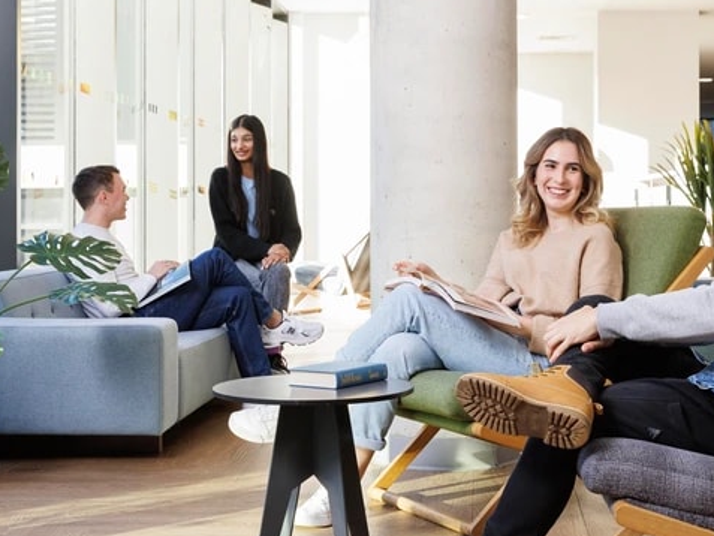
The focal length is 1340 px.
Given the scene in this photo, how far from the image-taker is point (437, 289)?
375 cm

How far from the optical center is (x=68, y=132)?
7322 millimetres

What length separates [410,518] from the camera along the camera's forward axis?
3.98 metres

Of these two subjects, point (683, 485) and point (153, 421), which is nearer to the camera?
point (683, 485)

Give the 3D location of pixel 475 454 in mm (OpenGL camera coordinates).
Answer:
(415, -650, -4697)

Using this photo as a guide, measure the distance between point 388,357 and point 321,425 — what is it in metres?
0.62

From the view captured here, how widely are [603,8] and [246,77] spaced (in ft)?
12.4

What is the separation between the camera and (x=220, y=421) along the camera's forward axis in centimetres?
602

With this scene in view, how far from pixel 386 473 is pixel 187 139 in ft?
21.7

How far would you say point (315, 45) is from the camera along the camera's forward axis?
1522 cm

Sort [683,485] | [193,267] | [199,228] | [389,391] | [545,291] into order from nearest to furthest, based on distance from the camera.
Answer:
[683,485], [389,391], [545,291], [193,267], [199,228]

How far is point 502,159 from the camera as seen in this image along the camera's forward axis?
471 cm

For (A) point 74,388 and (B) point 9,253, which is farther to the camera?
(B) point 9,253

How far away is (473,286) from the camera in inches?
182

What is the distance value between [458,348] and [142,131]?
5664mm

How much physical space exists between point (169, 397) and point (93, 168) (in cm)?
123

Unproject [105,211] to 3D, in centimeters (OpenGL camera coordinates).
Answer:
(-108, 24, -584)

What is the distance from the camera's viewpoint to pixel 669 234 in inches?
156

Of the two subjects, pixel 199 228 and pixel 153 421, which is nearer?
pixel 153 421

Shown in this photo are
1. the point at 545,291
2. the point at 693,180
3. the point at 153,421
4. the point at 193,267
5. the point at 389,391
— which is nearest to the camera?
the point at 389,391

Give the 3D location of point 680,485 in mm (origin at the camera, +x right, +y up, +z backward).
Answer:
(646, -435, -2658)

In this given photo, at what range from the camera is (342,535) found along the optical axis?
3.17m

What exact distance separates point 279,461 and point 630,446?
0.89 m
